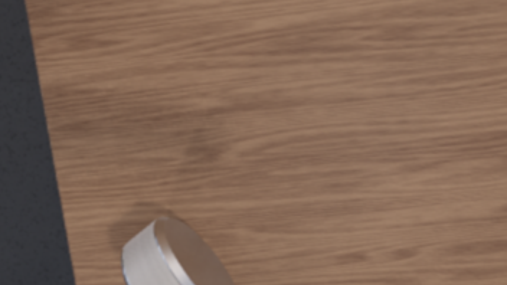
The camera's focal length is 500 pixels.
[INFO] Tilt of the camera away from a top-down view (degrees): 6°
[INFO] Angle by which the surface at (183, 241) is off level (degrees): 90°
